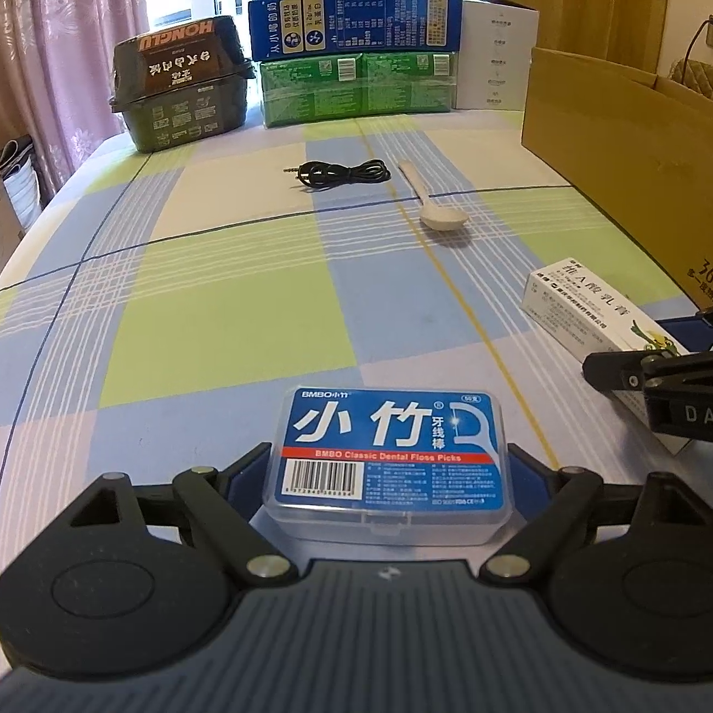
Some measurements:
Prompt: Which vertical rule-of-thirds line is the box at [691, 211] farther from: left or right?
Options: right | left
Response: left

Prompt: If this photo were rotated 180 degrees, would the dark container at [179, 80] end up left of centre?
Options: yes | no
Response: no

